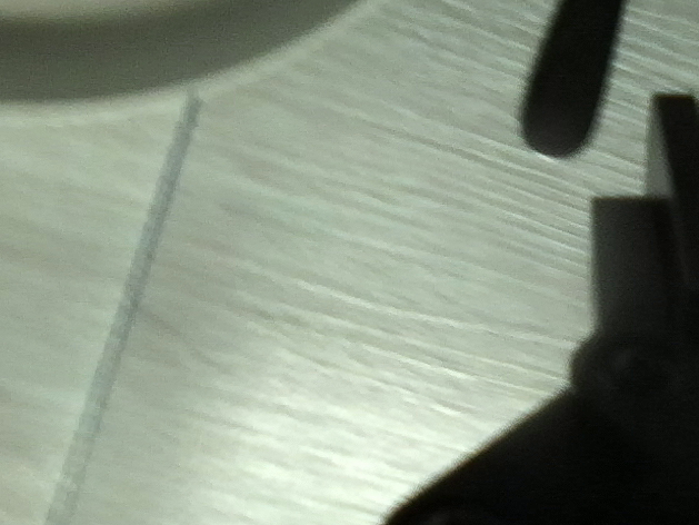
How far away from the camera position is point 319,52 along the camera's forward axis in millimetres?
323

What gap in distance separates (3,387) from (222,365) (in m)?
0.060

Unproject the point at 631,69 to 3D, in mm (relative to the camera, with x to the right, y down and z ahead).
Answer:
(78, -53, 323)

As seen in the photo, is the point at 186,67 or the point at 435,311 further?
the point at 435,311

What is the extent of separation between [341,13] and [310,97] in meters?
0.036

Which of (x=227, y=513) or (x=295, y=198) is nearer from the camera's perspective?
(x=295, y=198)

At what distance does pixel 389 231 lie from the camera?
344 millimetres

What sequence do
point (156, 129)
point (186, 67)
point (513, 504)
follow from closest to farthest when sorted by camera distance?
1. point (513, 504)
2. point (186, 67)
3. point (156, 129)

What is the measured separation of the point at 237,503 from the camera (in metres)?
0.380

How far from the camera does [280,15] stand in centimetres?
30.7

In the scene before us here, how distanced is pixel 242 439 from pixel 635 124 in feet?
0.485

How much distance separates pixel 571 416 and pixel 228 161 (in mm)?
237

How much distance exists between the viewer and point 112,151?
33.6 centimetres

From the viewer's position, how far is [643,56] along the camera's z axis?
1.054ft

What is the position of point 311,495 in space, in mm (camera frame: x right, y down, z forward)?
(-10, 69, 379)

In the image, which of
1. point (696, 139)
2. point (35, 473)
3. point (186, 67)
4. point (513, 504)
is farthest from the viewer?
point (35, 473)

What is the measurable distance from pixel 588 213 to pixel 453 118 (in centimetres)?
4.9

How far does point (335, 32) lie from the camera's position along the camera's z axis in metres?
0.297

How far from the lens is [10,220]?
0.345 metres

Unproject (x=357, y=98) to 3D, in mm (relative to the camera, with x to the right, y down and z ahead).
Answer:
(2, -45, 328)

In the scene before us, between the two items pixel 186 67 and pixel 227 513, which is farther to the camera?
pixel 227 513

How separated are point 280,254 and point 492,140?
67 mm

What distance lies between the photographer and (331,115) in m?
0.330
